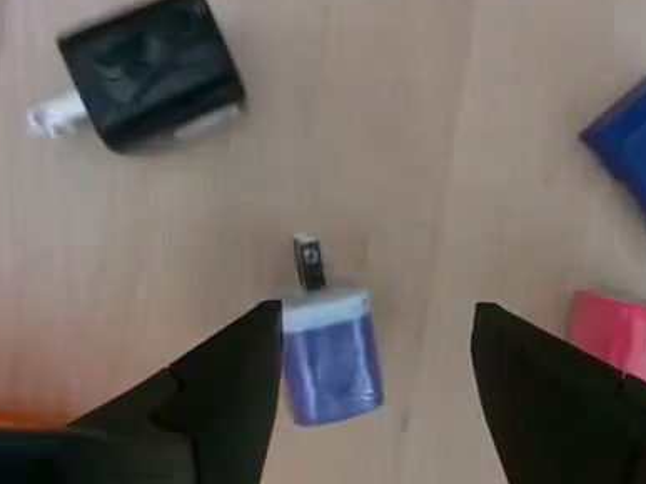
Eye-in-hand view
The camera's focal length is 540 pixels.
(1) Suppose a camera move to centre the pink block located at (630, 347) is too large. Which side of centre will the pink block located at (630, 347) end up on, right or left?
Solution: left
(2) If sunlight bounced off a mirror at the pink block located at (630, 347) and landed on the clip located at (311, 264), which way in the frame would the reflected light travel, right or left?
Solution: left
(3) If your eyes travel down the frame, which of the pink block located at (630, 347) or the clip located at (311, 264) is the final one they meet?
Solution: the pink block
